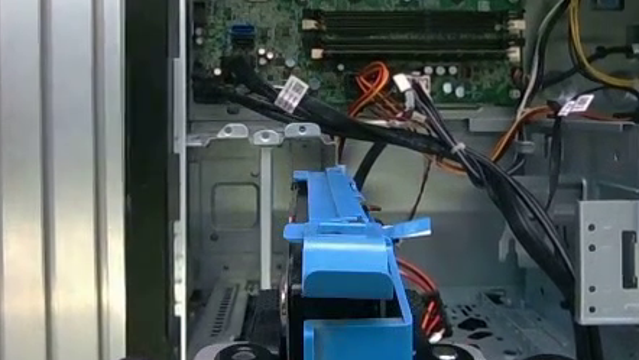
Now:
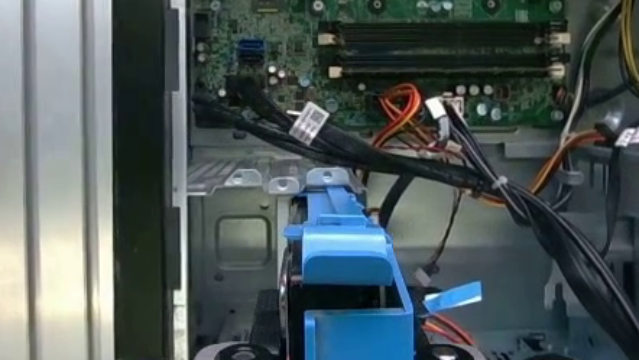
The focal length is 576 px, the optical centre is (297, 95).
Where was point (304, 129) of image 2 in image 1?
[287, 99]
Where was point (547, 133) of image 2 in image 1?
[507, 110]
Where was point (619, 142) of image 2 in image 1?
[561, 112]
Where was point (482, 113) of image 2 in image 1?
[448, 91]
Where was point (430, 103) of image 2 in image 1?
[397, 78]
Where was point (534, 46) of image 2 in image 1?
[494, 33]
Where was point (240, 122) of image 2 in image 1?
[233, 95]
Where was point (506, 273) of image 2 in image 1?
[471, 236]
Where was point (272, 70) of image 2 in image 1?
[262, 52]
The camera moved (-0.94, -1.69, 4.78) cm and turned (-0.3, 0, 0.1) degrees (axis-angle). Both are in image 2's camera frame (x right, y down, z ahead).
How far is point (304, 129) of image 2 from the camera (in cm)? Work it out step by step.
In image 1: (287, 99)
Lens distortion: small
Corrected for the turn = (287, 99) rotated by (0.3, 0, -0.1) degrees = (287, 96)
Shift in y = 96 - 129 = -33 px
Pixels from centre = 96 - 95 = 1 px
Depth = (focal length * move down - pixels from centre * move ahead) / shift = (576 * (-1.69) - 1 * 4.78) / (-33) = (-973.44 - 4.78) / (-33) = -978.22 / (-33) = 29.6 cm
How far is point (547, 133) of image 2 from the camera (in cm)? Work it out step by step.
In image 1: (507, 110)
Lens distortion: small
Corrected for the turn = (507, 110) rotated by (0.3, 0, -0.1) degrees = (507, 107)
Shift in x = 507 - 547 = -40 px
Pixels from centre = 507 - 297 = 210 px
Depth = (focal length * move right - pixels from centre * move ahead) / shift = (576 * (-0.94) - 210 * 4.78) / (-40) = (-541.44 - 1003.8) / (-40) = -1545.24 / (-40) = 38.6 cm
